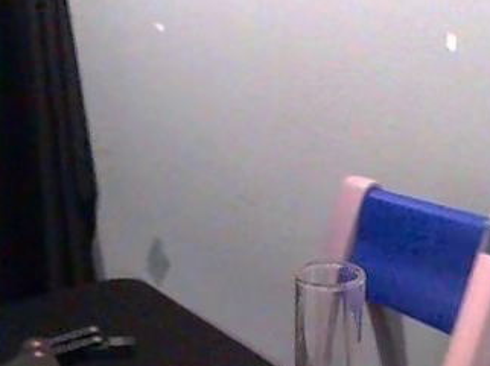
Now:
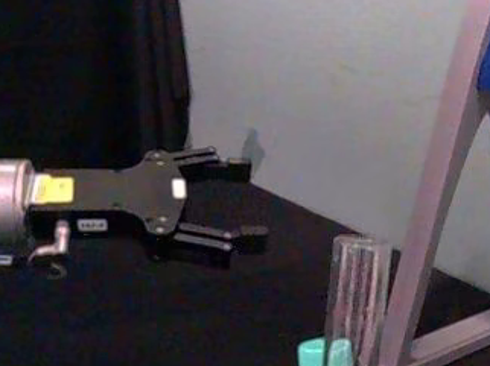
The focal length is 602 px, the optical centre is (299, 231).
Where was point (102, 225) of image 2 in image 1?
out of view
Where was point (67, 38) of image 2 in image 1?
out of view
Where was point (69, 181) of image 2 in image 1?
out of view
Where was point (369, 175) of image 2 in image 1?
[267, 302]
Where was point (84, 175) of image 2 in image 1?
out of view
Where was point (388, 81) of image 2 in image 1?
[282, 219]
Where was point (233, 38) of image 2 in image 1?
[137, 150]
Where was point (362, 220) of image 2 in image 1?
[263, 344]
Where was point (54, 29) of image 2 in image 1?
out of view
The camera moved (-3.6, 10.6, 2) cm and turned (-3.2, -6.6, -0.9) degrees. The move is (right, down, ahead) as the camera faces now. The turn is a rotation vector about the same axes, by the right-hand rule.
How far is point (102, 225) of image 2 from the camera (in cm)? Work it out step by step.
Same point in image 1: out of view, so can't triangulate
Depth by eye ≈ 37.8 cm
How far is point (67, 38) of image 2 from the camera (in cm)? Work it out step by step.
Same point in image 1: out of view, so can't triangulate
Depth by eye ≈ 91.8 cm
